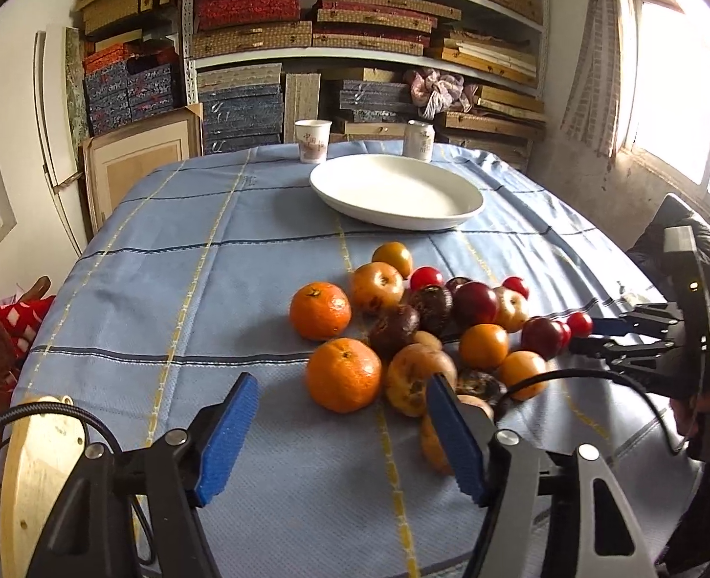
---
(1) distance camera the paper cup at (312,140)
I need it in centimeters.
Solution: 53.3 cm
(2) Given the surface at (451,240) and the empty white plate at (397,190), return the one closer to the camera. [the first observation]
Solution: the surface at (451,240)
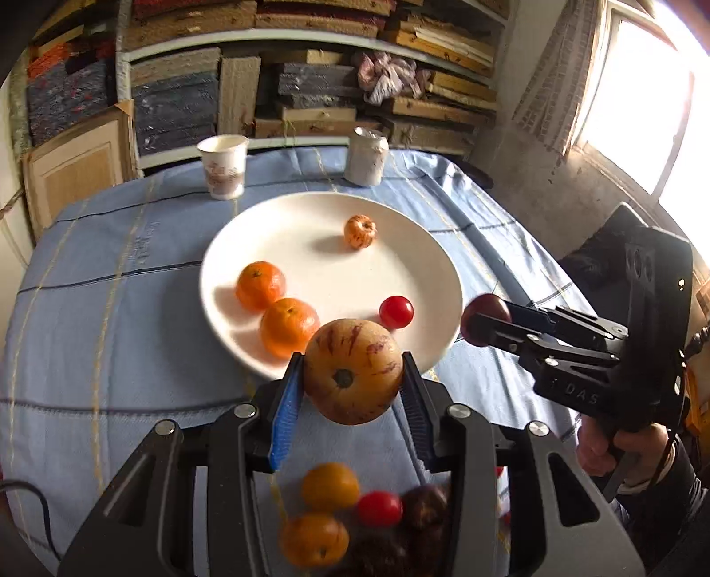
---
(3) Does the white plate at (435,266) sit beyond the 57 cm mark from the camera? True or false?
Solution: false
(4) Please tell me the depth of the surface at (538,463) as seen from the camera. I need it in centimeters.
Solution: 4.8 cm
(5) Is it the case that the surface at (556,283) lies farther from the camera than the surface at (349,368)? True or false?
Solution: true
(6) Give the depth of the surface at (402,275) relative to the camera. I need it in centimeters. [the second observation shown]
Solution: 30.6 cm
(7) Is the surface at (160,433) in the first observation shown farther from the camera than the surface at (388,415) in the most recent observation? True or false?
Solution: false
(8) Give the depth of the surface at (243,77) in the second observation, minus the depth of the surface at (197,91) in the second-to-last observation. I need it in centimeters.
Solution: -21.2 cm
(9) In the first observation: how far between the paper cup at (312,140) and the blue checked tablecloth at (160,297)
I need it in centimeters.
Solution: 42.4 cm
